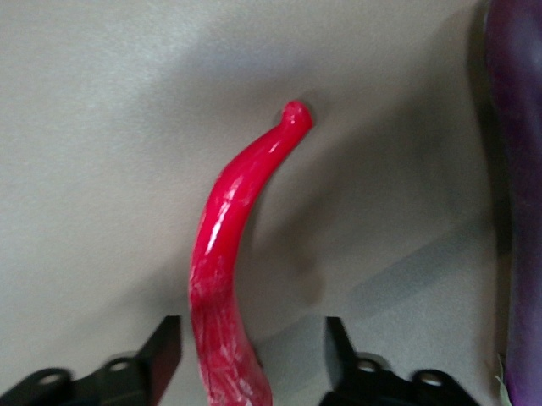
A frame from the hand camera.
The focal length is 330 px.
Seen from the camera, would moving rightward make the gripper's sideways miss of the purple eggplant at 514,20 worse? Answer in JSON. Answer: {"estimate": "no"}
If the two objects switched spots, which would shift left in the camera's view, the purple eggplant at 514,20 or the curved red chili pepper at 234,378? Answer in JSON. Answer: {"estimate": "the purple eggplant"}
